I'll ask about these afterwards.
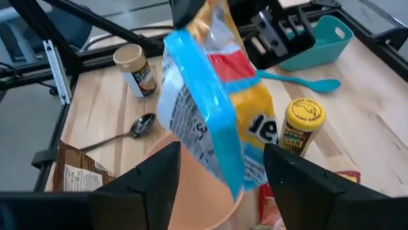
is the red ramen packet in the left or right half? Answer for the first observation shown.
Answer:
right
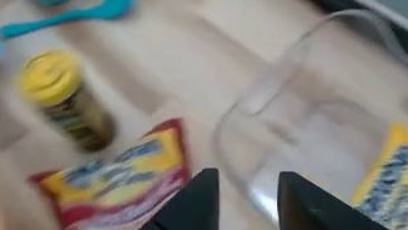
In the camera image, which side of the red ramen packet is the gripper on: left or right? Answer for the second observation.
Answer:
right
